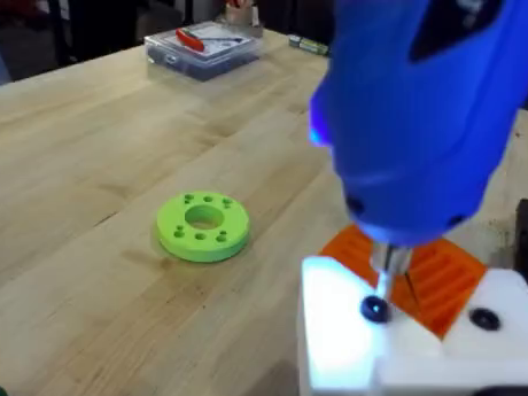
I need the width of the lime-green disc at (202, 222). Answer in millimetres. Roughly is fine. Answer: 84 mm
